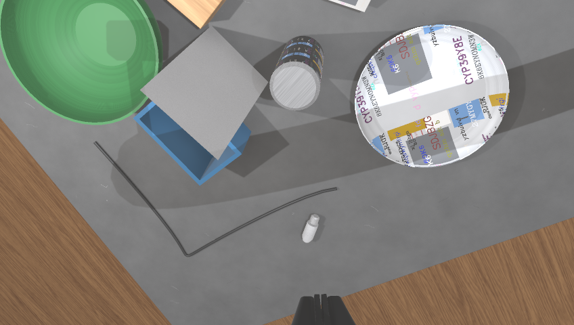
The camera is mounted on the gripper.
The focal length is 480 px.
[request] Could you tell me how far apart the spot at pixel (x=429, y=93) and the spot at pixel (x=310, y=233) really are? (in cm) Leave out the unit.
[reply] 27
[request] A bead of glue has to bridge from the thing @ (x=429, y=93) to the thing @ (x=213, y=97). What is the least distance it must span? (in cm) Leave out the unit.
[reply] 12
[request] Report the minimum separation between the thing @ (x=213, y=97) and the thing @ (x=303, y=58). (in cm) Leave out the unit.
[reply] 3
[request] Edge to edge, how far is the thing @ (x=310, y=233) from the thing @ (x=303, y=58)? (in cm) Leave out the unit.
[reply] 21
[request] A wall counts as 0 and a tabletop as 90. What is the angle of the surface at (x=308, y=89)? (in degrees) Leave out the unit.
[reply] 90
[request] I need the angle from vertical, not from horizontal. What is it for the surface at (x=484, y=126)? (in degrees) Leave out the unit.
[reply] 58
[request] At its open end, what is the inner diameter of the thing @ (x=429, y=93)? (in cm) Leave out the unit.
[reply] 19
